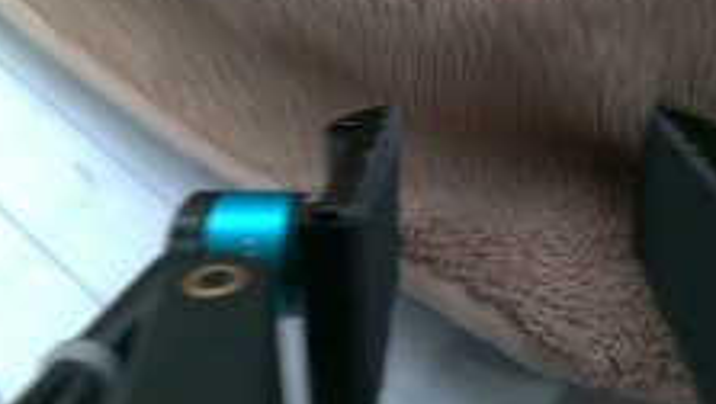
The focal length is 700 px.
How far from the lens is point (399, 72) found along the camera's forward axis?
0.371 feet

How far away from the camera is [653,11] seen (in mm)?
86

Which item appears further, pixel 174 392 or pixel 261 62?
pixel 261 62

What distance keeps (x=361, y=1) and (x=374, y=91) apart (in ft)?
0.058

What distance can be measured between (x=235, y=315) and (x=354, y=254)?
0.015 metres

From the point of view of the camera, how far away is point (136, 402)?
2.24 inches

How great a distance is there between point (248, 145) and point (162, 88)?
25 millimetres

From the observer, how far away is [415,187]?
0.439ft

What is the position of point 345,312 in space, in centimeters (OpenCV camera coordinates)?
(-0.1, 1.2, 7.7)

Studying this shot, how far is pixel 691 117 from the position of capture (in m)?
0.090

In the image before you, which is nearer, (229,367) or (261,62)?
(229,367)

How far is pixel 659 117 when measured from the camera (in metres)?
0.091

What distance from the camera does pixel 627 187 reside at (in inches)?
4.33

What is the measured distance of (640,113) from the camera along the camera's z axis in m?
0.095

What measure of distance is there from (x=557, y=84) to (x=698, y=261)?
33 mm

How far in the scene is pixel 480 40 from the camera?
100 millimetres

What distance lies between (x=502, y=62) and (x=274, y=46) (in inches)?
1.79

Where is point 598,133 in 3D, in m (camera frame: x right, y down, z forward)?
(0.037, -0.011, 0.104)

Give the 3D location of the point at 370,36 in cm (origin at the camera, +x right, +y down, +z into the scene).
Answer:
(0.2, -2.7, 11.1)
